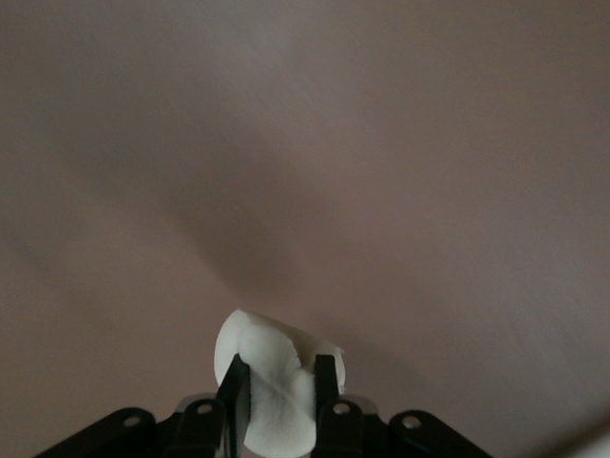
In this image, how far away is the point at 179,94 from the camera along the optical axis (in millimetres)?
256

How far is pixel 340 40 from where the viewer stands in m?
0.237

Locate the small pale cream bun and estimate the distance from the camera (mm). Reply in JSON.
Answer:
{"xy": [268, 398], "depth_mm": 150}

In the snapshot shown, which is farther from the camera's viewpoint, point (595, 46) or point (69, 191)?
point (69, 191)

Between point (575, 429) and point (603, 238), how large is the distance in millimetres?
119

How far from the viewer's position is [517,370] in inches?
9.66

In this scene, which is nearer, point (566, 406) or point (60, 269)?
point (566, 406)

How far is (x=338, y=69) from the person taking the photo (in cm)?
23.9

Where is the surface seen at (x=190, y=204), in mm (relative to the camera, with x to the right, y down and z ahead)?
(-75, -16, 265)

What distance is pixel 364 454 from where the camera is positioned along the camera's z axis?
0.339 ft

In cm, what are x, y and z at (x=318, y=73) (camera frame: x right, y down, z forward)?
(0.8, -9.1, 24.1)

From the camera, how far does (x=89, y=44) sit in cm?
26.2

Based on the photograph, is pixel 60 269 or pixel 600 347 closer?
pixel 600 347

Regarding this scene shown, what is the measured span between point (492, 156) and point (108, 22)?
0.815 feet

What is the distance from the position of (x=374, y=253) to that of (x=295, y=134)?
0.087 metres

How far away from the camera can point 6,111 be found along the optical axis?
0.909ft

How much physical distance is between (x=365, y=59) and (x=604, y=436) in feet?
0.877

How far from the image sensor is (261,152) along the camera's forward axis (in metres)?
0.253
